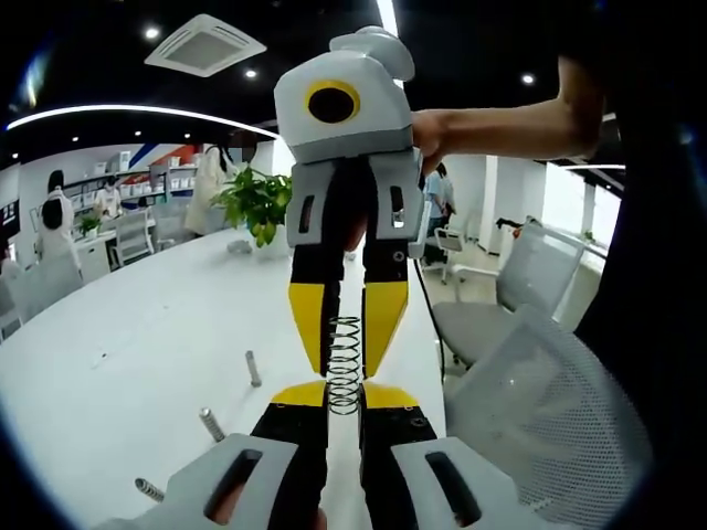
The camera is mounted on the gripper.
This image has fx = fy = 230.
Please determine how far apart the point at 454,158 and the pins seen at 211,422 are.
About 5722 mm.

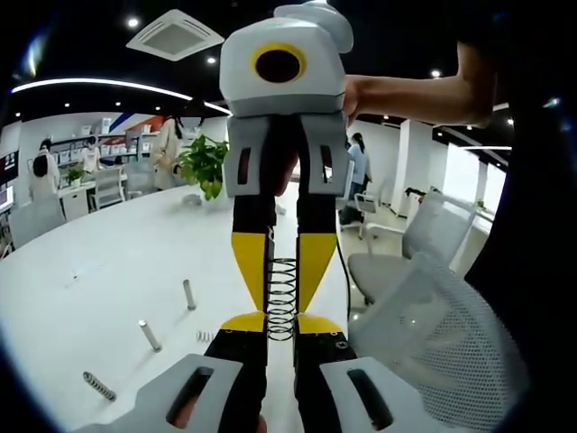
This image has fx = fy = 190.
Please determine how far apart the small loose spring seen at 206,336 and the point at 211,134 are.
About 6329 mm.

